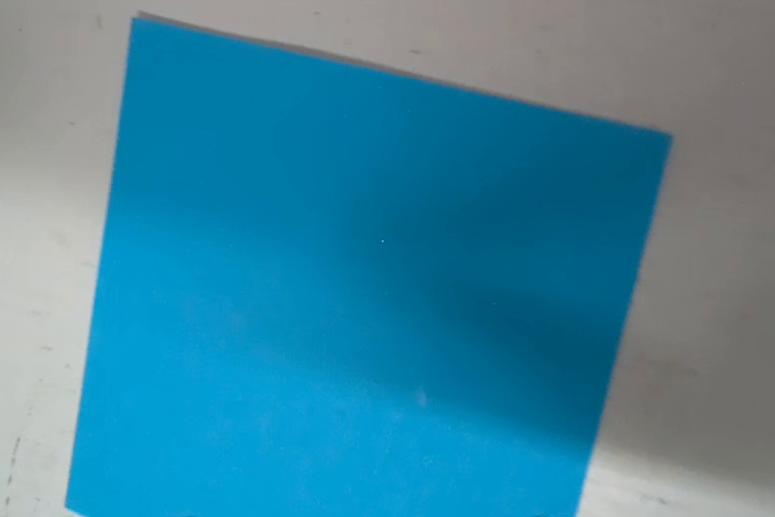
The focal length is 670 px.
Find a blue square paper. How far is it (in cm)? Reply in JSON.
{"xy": [374, 256], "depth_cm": 14.6}
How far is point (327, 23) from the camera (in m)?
0.145
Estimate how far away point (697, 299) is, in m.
0.130
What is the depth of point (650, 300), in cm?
13.2
